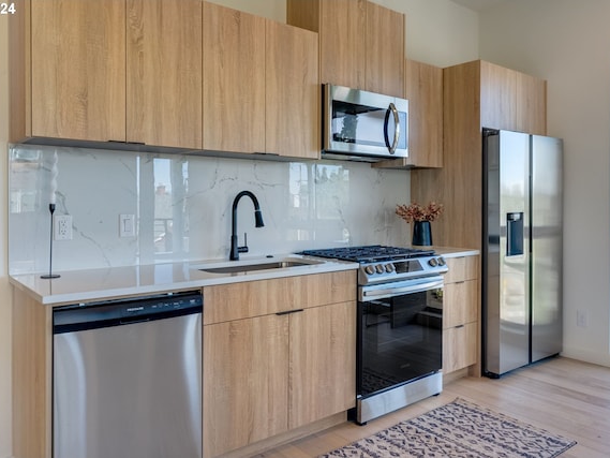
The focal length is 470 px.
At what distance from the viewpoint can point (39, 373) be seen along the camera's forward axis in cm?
181

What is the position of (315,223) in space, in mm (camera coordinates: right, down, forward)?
(76, -38, 3320)

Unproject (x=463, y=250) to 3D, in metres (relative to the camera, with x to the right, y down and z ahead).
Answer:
(1.17, 0.16, 3.45)

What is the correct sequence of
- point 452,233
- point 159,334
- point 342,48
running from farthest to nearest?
point 452,233, point 342,48, point 159,334

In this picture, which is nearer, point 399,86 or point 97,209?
point 97,209

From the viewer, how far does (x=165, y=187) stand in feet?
8.62

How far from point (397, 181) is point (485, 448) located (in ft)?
6.93

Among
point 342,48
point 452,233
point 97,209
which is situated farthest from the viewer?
point 452,233

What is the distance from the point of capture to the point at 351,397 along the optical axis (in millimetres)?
2648

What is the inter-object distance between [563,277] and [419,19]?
2457mm

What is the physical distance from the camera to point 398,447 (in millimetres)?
2401

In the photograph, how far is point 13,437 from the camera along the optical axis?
2.17m

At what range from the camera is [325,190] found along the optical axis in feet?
11.1

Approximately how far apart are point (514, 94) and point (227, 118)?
2.44 m

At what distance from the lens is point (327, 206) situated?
11.1 ft

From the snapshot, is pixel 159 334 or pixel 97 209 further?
pixel 97 209

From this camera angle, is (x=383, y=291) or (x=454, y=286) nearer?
(x=383, y=291)

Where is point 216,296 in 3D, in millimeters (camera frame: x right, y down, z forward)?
(-396, 301, 2102)

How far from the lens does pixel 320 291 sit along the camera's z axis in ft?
8.19

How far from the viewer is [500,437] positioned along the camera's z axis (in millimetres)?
2501

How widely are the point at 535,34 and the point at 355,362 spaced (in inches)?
128

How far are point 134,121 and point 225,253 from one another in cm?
99

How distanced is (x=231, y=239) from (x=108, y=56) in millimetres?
1204
